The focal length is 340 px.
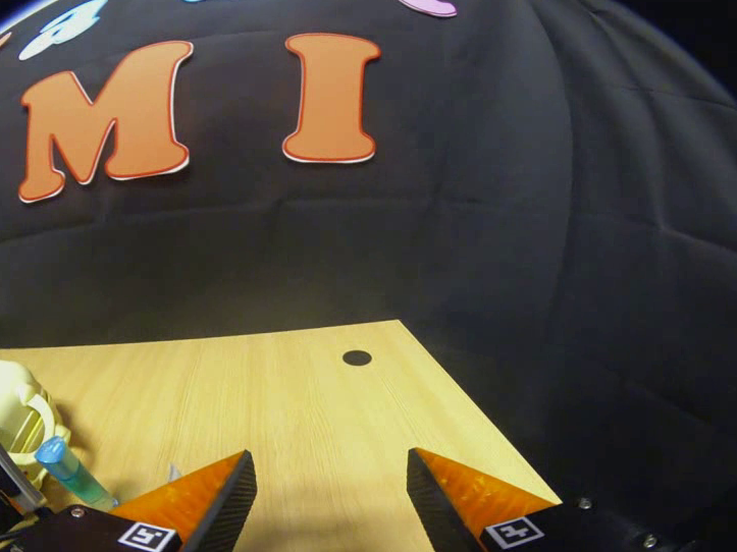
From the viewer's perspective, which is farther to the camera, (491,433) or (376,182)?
(376,182)

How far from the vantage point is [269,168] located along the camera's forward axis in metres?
0.52

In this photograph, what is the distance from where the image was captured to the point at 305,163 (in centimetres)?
53.1

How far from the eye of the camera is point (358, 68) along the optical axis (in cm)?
48.3

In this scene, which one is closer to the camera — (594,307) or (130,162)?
(130,162)

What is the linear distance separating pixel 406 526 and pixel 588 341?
0.49 m

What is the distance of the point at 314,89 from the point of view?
0.48 metres

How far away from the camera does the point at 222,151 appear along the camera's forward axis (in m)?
0.47

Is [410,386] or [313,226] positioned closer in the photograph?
[410,386]

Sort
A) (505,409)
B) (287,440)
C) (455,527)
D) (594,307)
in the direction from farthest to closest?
(505,409) > (594,307) > (287,440) > (455,527)

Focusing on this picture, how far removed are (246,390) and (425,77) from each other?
2.356 feet

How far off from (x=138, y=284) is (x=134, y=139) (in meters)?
0.31

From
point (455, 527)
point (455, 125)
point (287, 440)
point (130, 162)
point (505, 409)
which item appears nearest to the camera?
point (455, 527)

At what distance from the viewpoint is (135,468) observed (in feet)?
0.86

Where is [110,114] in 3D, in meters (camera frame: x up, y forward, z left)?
(0.340, 0.363, 0.415)

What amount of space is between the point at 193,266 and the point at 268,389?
0.948 ft

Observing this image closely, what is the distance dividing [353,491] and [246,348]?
0.38 metres

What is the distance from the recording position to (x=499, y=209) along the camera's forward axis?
65.4 cm

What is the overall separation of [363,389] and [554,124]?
0.65 m

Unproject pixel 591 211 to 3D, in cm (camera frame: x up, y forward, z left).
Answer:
(14.4, 48.1, -40.5)

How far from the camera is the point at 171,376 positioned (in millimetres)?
468

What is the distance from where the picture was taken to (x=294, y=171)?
1.741 feet

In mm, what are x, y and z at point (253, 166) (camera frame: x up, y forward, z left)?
(216, 504, 186)
